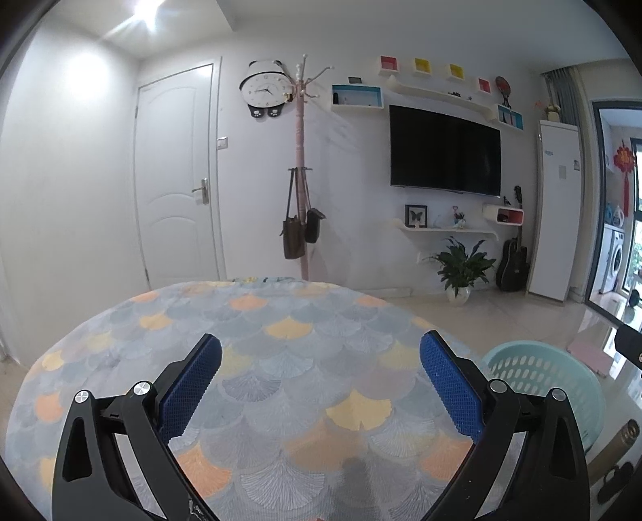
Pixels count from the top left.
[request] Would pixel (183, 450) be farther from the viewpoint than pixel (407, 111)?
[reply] No
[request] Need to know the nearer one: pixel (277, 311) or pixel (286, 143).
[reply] Pixel (277, 311)
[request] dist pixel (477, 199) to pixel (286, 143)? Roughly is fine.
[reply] Approximately 1.6 metres
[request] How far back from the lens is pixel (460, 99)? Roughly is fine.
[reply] Approximately 1.4 metres
